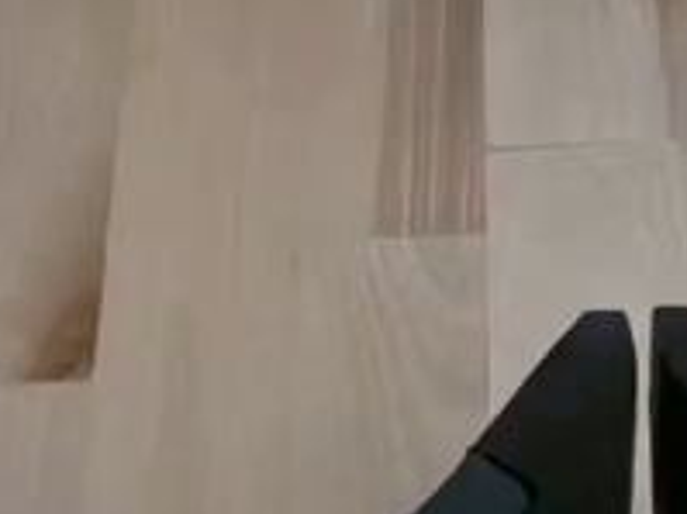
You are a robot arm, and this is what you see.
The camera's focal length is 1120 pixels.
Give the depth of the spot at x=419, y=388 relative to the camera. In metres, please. 0.258 m
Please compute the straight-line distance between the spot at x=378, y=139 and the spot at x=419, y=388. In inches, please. 2.5 in
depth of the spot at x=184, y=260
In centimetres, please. 28.1 cm
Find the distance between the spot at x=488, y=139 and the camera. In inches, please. 10.6 in
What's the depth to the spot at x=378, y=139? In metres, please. 0.277 m
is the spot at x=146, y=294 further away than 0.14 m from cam yes
